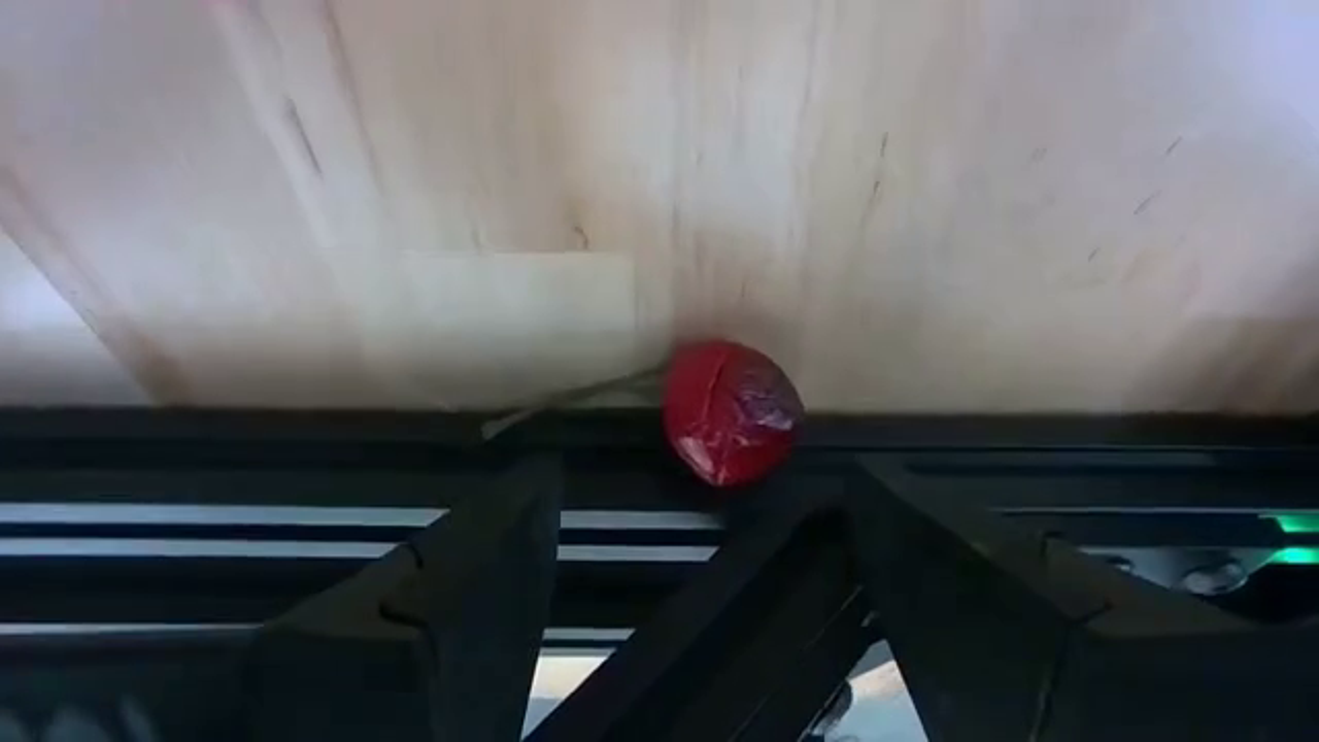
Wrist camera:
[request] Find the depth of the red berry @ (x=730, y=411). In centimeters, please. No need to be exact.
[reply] Around 10 centimeters.
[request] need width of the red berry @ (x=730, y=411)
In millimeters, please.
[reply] Around 21 millimeters.
